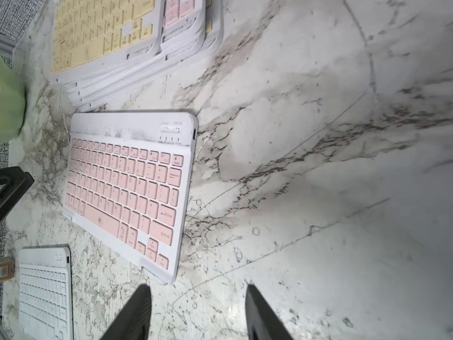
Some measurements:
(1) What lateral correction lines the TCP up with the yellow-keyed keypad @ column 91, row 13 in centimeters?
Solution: Left 13.0 cm.
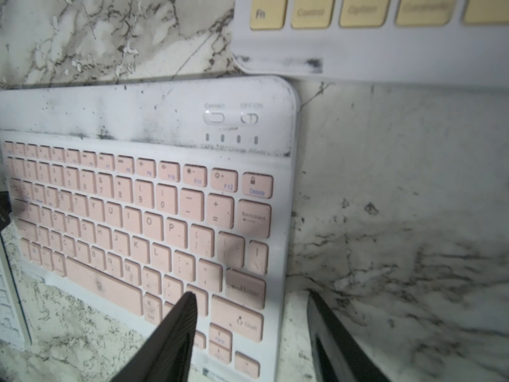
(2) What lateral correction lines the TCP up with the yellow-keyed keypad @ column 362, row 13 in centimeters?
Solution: Right 3.6 cm.
